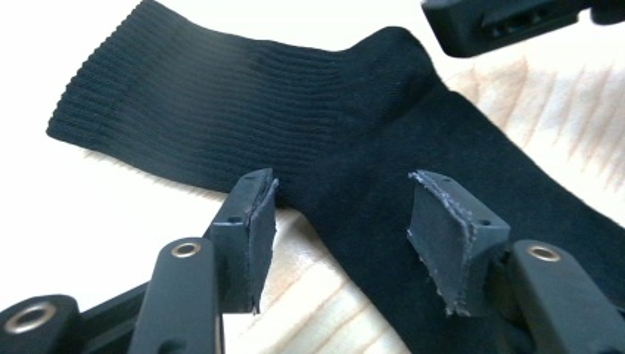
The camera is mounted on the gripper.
pixel (x=550, y=134) vs pixel (x=494, y=152), which is further away
pixel (x=550, y=134)
Please compute the straight-line distance between pixel (x=459, y=43) and the ribbed cuff at (x=183, y=103). Use cm.
9.7 cm
I want to know how far pixel (x=189, y=192) is from pixel (x=494, y=152). Use cm.
10.8 cm
